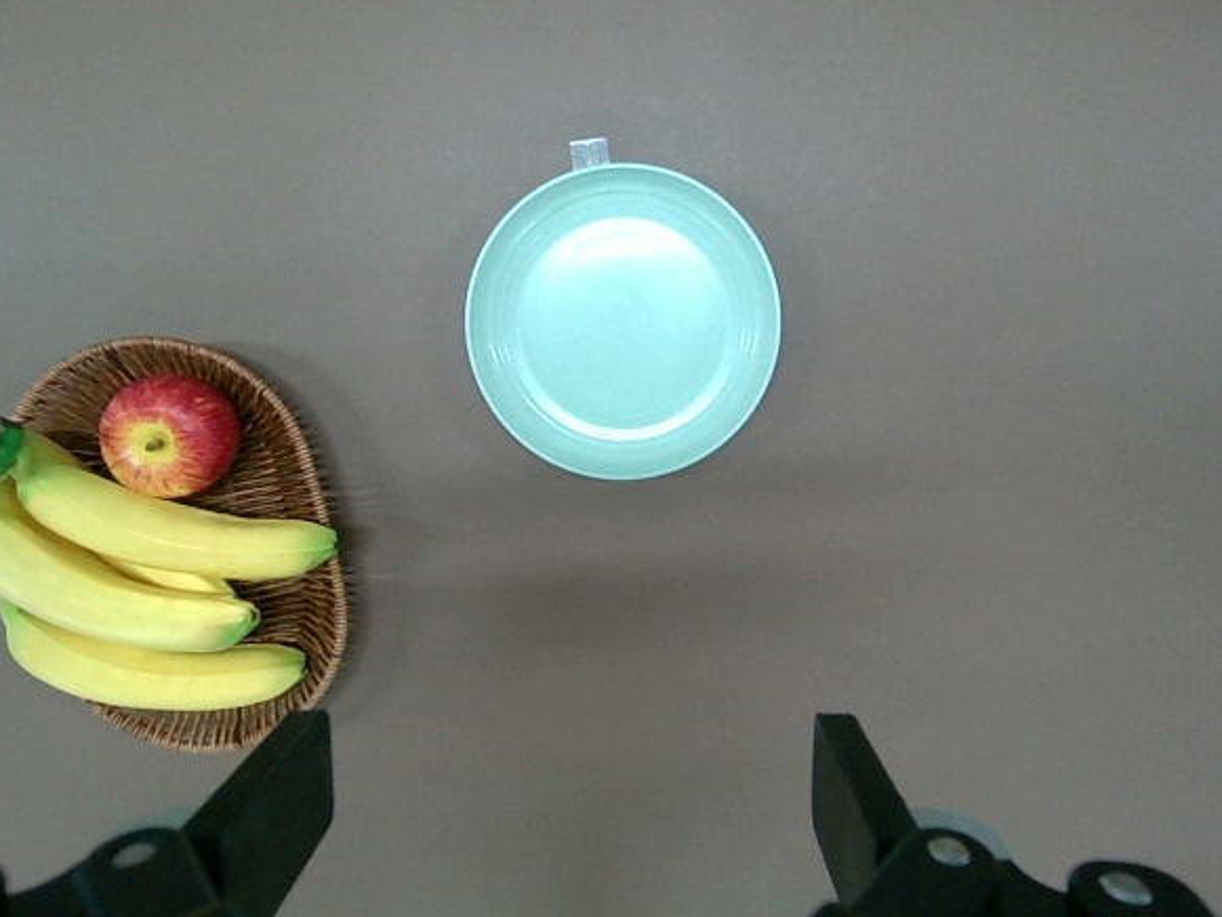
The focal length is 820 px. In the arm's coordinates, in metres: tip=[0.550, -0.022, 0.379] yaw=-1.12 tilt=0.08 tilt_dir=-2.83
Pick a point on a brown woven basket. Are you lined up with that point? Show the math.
Brown woven basket: at (272, 480)
Where the gripper would land: (618, 418)
Offset right in the picture ≈ -0.229 m
Offset up in the picture ≈ -0.038 m
Picture right, in the arm's axes = (cos(yaw), sin(yaw)) = (cos(-1.12), sin(-1.12)) = (0.436, -0.900)
Picture up, in the arm's axes = (-sin(yaw), cos(yaw)) = (0.900, 0.436)
Move = offset right × picture right + offset up × picture up = -0.229 × (0.436, -0.900) + (-0.038) × (0.900, 0.436) = (-0.134, 0.190) m
Goal = tip + move = (0.550, -0.022) + (-0.134, 0.190) = (0.416, 0.168) m
Distance to move = √((-0.134)² + 0.190²) = 0.232 m
Lined up (within 0.02 m)? 0.232 ≥ 0.02, so no
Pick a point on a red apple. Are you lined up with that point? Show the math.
Red apple: at (169, 432)
Where the gripper would land: (618, 418)
Offset right in the picture ≈ -0.263 m
Offset up in the picture ≈ 0.005 m
Picture right, in the arm's axes = (cos(yaw), sin(yaw)) = (cos(-1.12), sin(-1.12)) = (0.436, -0.900)
Picture up, in the arm's axes = (-sin(yaw), cos(yaw)) = (0.900, 0.436)
Move = offset right × picture right + offset up × picture up = -0.263 × (0.436, -0.900) + 0.005 × (0.900, 0.436) = (-0.110, 0.239) m
Goal = tip + move = (0.550, -0.022) + (-0.110, 0.239) = (0.440, 0.217) m
Distance to move = √((-0.110)² + 0.239²) = 0.263 m
Lined up (within 0.02 m)? 0.263 ≥ 0.02, so no
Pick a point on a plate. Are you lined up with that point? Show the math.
Plate: at (623, 297)
Where the gripper would land: (618, 418)
Offset right in the picture ≈ 0.004 m
Offset up in the picture ≈ 0.078 m
Picture right, in the arm's axes = (cos(yaw), sin(yaw)) = (cos(-1.12), sin(-1.12)) = (0.436, -0.900)
Picture up, in the arm's axes = (-sin(yaw), cos(yaw)) = (0.900, 0.436)
Move = offset right × picture right + offset up × picture up = 0.004 × (0.436, -0.900) + 0.078 × (0.900, 0.436) = (0.072, 0.030) m
Goal = tip + move = (0.550, -0.022) + (0.072, 0.030) = (0.622, 0.008) m
Distance to move = √(0.072² + 0.030²) = 0.078 m
Lined up (within 0.02 m)? 0.078 ≥ 0.02, so no
